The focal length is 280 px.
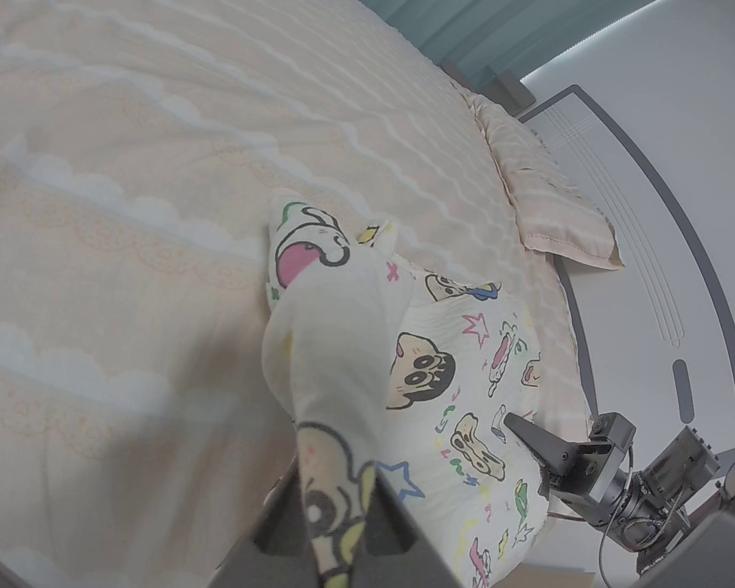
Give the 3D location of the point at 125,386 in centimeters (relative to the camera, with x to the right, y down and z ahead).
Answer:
(-8.6, 3.3, 7.4)

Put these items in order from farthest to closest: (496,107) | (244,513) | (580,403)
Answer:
1. (496,107)
2. (580,403)
3. (244,513)

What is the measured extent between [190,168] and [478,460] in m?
0.217

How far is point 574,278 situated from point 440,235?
0.761 metres

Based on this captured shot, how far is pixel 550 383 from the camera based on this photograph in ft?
1.346

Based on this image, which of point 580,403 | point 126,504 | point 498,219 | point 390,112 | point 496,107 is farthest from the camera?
point 496,107

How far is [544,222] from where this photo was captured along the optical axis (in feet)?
1.909

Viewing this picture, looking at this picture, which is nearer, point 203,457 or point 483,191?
point 203,457

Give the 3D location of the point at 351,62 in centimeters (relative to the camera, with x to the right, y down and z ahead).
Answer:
(-1.2, -32.2, 32.0)

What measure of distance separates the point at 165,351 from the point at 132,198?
0.241 ft

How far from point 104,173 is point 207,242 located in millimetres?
63

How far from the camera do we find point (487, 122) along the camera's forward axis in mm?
748

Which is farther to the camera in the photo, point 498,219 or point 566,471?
point 498,219

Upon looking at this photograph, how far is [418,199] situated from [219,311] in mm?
225

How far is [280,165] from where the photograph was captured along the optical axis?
163mm

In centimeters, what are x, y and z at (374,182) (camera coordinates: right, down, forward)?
(0.7, -9.4, 22.8)

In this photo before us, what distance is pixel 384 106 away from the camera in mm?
317

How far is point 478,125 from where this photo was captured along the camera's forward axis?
0.753 meters

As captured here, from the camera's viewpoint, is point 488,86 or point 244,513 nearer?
point 244,513

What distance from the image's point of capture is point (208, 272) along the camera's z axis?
0.112 meters

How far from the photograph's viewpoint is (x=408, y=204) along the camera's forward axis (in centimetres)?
25.3

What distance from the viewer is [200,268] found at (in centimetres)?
11.0

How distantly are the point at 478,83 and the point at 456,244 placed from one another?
1599mm
